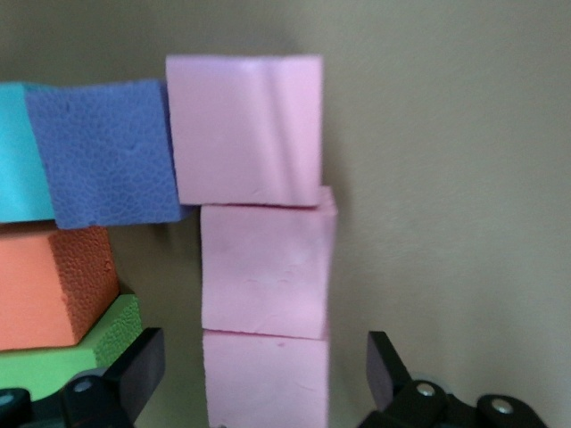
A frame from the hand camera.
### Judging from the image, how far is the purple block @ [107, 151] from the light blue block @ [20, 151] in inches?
Around 1.5 inches

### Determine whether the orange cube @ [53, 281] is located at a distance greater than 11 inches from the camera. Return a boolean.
False

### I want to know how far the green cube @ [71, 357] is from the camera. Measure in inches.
Around 7.0 inches

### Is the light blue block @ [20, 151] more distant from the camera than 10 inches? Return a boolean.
False

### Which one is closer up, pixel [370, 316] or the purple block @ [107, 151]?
The purple block @ [107, 151]

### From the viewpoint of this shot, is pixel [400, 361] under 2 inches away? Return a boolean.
False

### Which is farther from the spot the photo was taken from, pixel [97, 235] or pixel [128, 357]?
Pixel [97, 235]

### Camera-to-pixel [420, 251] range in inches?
Around 8.4 inches

